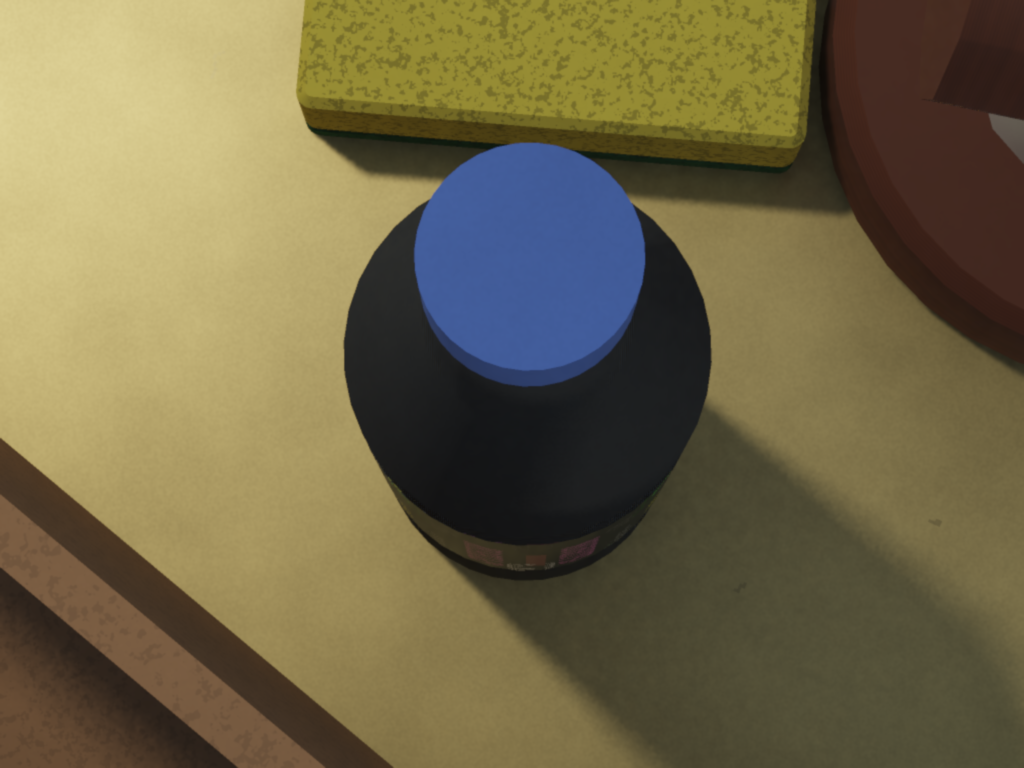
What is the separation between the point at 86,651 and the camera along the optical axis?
1.922ft

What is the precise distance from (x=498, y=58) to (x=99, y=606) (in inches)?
7.58

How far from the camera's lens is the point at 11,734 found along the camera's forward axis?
0.584 meters

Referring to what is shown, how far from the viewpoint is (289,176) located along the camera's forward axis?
1.972 feet

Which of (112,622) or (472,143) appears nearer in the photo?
(112,622)

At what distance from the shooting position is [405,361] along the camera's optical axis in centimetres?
42.7

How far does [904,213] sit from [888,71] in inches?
1.15

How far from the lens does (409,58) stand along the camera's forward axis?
57.4 centimetres

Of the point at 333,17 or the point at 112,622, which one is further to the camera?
the point at 333,17

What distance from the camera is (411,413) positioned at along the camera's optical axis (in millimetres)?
434

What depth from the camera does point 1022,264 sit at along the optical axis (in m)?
0.563

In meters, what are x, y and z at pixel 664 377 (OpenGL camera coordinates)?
(0.024, 0.001, -0.435)

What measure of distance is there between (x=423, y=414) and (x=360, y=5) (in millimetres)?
168

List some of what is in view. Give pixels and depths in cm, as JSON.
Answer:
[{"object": "bottle", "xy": [527, 362], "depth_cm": 36.3}]

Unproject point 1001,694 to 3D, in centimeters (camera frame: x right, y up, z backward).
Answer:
(10.2, -6.5, -58.7)

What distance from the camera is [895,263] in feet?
1.925

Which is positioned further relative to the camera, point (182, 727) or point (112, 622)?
point (182, 727)

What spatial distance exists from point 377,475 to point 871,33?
138mm
